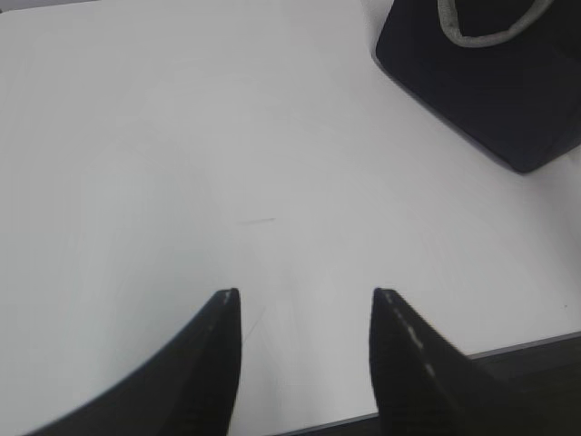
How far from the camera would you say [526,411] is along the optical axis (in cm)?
6.7

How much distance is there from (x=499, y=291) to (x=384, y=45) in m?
0.318

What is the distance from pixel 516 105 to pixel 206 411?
44.0cm

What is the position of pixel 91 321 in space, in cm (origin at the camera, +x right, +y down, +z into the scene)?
(-16.9, 10.0, 38.1)

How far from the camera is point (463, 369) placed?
0.260 feet

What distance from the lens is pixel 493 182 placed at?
0.462 metres

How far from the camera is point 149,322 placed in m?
0.379

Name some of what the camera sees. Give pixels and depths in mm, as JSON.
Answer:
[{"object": "lunch bag", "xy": [491, 82], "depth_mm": 442}]

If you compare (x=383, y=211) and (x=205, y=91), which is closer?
(x=383, y=211)

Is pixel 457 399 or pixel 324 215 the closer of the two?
pixel 457 399

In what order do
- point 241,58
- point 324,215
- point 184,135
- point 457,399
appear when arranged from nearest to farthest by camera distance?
1. point 457,399
2. point 324,215
3. point 184,135
4. point 241,58

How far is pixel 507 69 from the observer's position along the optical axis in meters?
0.424

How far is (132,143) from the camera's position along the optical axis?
503mm

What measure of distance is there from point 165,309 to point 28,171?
0.234 meters

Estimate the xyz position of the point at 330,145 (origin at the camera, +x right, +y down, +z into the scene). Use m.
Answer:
(0.045, -0.064, 0.496)

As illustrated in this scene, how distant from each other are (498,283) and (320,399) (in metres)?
0.185

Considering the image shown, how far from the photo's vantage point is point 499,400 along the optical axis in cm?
6.9

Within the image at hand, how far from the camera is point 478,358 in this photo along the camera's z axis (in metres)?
0.357
